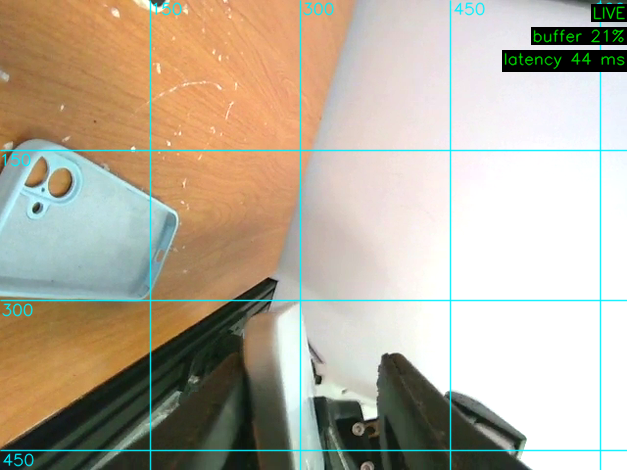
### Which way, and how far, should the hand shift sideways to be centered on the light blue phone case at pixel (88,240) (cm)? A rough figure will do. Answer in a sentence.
Measured left/right from the fingertips, the light blue phone case at pixel (88,240) sits 14 cm to the left.

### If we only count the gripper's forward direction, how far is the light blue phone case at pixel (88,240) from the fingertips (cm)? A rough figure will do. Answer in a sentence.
The along-axis distance from the fingertips to the light blue phone case at pixel (88,240) works out to 14 cm.

